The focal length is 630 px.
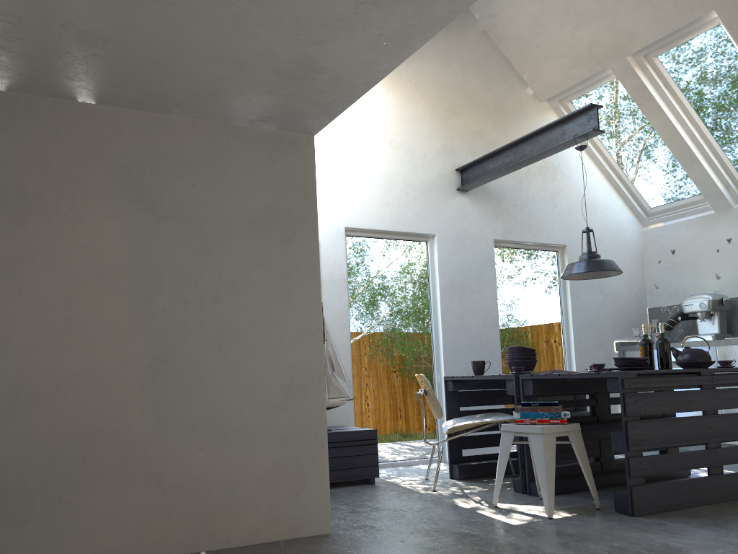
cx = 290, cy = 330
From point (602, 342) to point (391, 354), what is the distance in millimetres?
2595

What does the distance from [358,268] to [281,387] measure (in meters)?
2.67

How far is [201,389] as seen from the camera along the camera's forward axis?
3069 millimetres

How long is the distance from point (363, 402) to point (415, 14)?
373cm

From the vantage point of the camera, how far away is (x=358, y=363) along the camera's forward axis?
18.4 feet

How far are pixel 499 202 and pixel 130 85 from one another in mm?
4498

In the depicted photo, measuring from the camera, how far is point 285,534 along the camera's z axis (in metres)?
3.18

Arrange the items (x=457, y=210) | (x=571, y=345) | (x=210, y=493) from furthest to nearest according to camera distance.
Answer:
(x=571, y=345)
(x=457, y=210)
(x=210, y=493)

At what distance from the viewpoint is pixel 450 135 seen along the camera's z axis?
6126mm

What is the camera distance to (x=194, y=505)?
118 inches

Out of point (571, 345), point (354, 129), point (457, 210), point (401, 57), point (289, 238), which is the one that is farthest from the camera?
point (571, 345)

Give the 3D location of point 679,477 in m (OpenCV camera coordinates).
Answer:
(2.84, 1.08, 4.63)

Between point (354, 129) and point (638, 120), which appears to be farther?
point (638, 120)

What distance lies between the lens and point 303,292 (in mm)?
3337

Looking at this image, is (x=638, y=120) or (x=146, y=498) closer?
(x=146, y=498)

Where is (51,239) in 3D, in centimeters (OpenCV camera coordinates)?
(-108, -41, 285)

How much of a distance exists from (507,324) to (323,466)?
145 inches

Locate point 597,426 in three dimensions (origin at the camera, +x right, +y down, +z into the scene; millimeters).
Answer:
(2086, 653, 4301)

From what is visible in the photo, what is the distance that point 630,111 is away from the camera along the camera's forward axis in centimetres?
632

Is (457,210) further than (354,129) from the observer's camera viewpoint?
Yes

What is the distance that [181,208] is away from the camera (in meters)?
3.11

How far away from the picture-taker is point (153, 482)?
294cm

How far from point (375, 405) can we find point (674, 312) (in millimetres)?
3665
